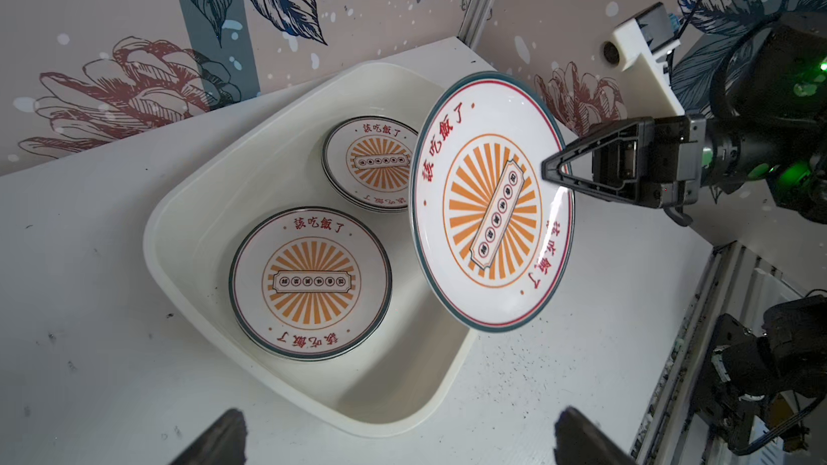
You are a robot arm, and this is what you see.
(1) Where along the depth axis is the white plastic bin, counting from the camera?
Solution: 37.5 cm
